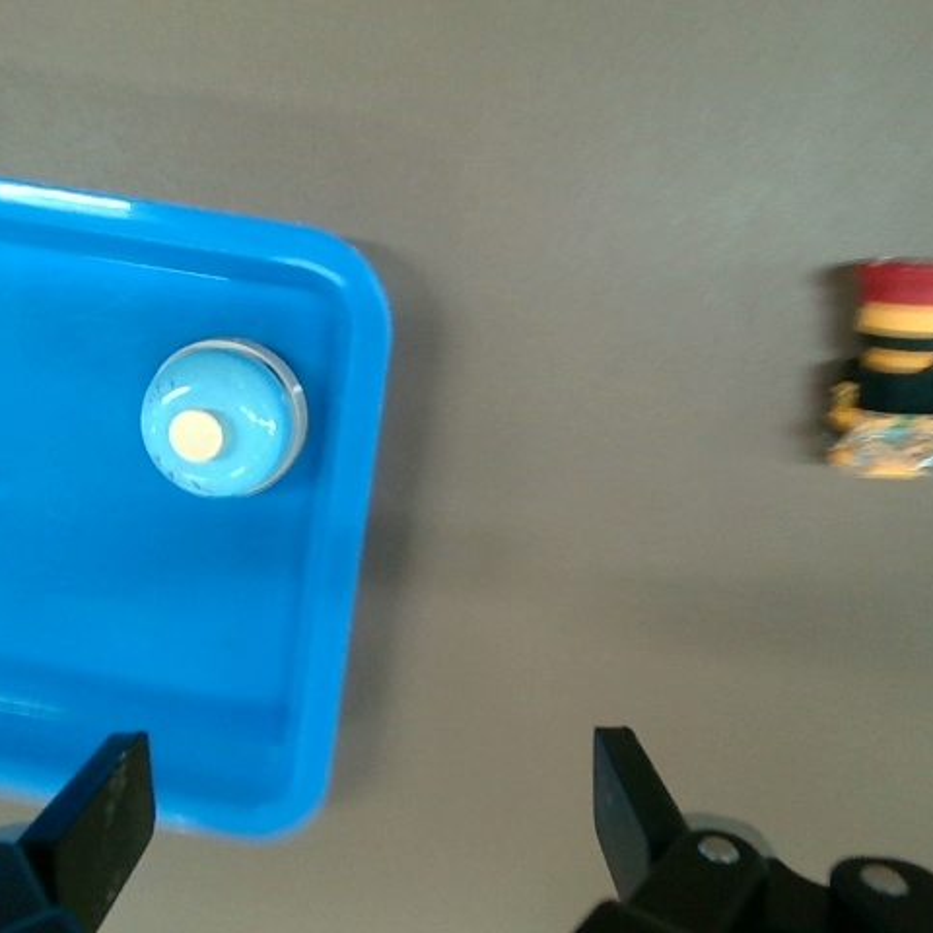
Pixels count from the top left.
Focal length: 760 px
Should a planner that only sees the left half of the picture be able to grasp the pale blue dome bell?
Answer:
Yes.
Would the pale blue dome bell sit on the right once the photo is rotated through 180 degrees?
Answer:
Yes.
